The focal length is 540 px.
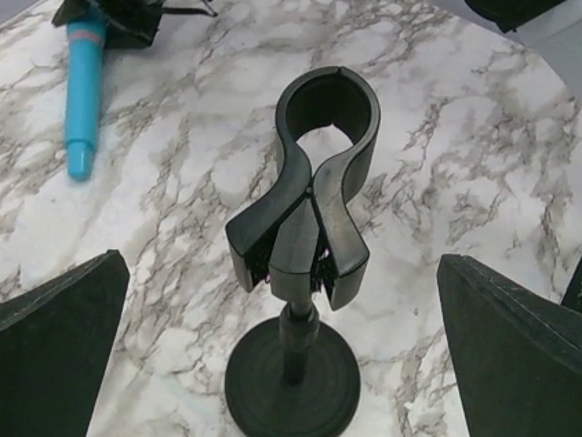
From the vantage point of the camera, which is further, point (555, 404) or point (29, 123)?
point (29, 123)

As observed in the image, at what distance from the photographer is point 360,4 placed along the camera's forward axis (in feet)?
2.358

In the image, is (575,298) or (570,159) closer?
(575,298)

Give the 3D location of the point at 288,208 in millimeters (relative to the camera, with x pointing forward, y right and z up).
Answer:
(202, -1, 4)

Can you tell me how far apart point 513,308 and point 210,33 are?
642mm

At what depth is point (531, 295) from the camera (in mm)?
108

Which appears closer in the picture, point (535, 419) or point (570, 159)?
point (535, 419)

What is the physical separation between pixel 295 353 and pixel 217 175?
249 mm

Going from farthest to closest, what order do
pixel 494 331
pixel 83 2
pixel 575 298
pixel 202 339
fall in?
pixel 83 2
pixel 575 298
pixel 202 339
pixel 494 331

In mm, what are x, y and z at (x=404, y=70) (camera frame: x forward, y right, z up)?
(651, 139, 180)

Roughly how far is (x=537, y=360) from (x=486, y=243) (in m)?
0.464

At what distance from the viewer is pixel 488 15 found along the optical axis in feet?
1.125

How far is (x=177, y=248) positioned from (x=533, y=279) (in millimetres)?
336

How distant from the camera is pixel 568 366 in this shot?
0.245 ft

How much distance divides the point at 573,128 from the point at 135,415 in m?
0.549

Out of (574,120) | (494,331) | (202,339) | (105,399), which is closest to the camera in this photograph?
(494,331)

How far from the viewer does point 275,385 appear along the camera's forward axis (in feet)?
1.406

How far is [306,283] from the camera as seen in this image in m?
0.200

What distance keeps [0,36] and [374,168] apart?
482mm

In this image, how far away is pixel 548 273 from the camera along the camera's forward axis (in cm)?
50.8

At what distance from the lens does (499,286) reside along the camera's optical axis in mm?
113

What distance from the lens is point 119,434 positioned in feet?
1.380

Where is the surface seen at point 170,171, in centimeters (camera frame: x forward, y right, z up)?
(55.7, -12.3, 4.8)
